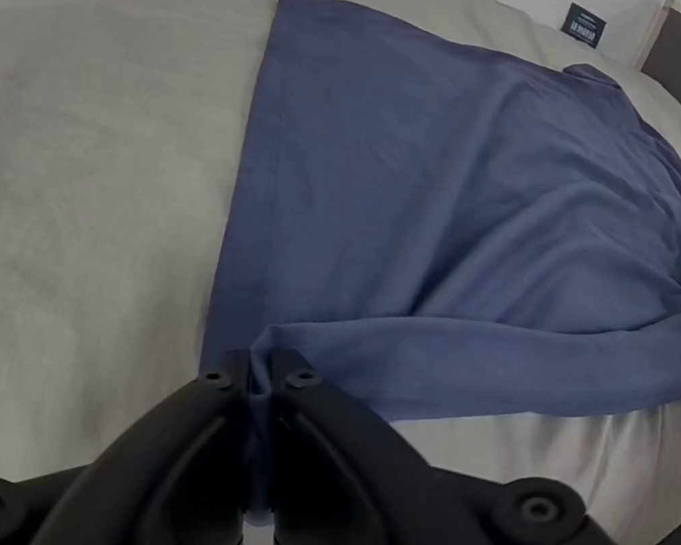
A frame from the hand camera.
Next, the distance between the spot at pixel x=495, y=461 and the spot at pixel x=173, y=361. In metres, please.
0.146 metres
Any idea how far the spot at pixel x=67, y=55 is from the spot at pixel x=148, y=330, in metres?
0.225 metres
If I'm looking through this camera, how far away is the spot at pixel x=173, y=361, in metres?
0.131 metres
camera distance: the spot at pixel x=474, y=372 less than the spot at pixel x=453, y=42?
Yes
Could you estimate how far the spot at pixel x=67, y=55 is from the camera, in metres?
0.196 metres
How far is the spot at pixel x=495, y=461 from where the picture was taken, in metres?
0.161 metres
the depth at the spot at pixel x=148, y=330, in metres?
0.133 metres
Find the distance between the spot at pixel x=500, y=357 and the camera. In metres, please.
0.165 metres
